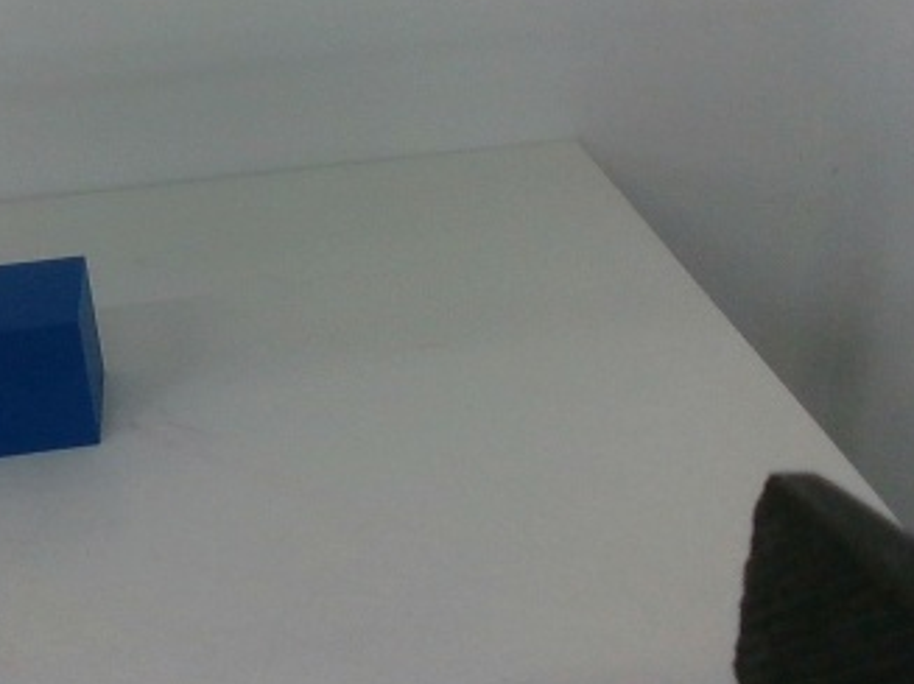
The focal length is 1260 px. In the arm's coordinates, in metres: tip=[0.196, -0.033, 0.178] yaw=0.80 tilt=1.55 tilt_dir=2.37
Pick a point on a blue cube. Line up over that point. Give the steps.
Blue cube: pixel (15, 355)
Where the gripper would land: below the picture
Error right in the picture ≈ -0.114 m
Error up in the picture ≈ 0.287 m
Picture right, in the arm's axes = (cos(yaw), sin(yaw)) = (cos(0.80), sin(0.80)) = (0.697, 0.717)
Picture up, in the arm's axes = (-sin(yaw), cos(yaw)) = (-0.717, 0.697)
Move = error right · picture right + error up · picture up = -0.114 · (0.697, 0.717) + 0.287 · (-0.717, 0.697) = (-0.285, 0.118) m
New position = tip + move = (0.196, -0.033) + (-0.285, 0.118) = (-0.089, 0.085) m
Distance to move = √((-0.285)² + 0.118²) = 0.308 m
Already lined up (within 0.02 m)? 0.308 ≥ 0.02, so no
